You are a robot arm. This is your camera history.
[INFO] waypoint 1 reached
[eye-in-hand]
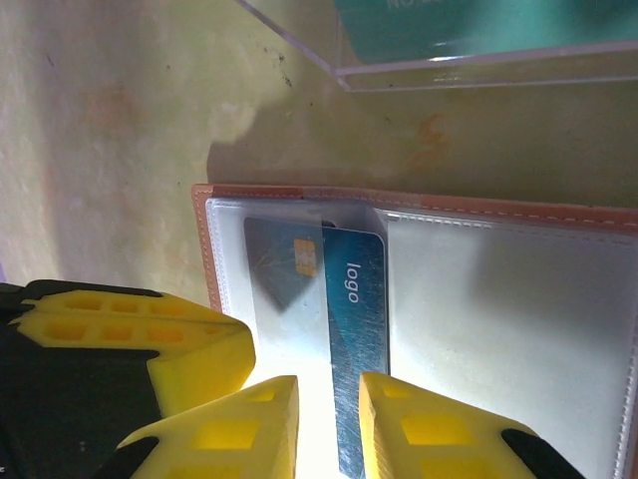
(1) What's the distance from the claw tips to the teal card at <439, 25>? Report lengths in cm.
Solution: 8.8 cm.
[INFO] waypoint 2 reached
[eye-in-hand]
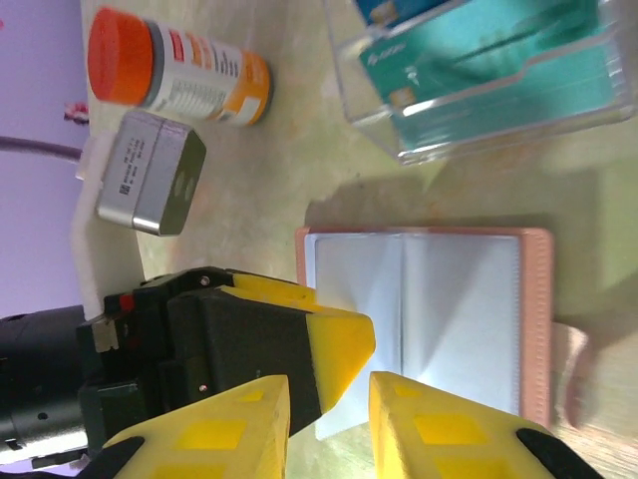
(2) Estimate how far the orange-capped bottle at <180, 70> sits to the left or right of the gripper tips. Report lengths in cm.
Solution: Left: 8.6 cm.
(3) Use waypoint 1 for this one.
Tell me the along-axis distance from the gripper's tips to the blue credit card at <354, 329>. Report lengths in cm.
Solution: 2.1 cm.
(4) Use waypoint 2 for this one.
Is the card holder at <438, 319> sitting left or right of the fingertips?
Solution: Right.
